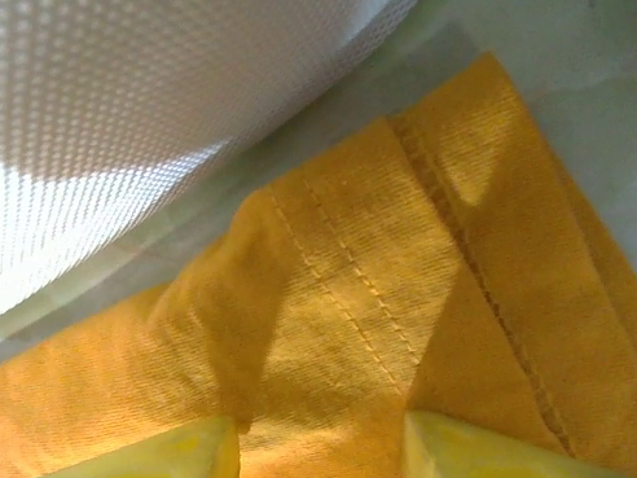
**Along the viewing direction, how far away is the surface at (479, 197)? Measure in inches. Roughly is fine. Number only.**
3

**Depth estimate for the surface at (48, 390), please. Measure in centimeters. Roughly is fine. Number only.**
11

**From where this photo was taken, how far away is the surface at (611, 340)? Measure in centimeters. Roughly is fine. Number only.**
8

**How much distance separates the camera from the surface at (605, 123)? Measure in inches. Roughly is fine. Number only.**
3

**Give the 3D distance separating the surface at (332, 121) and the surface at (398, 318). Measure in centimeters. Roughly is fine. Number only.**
4

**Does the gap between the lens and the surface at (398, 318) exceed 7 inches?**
Nope.

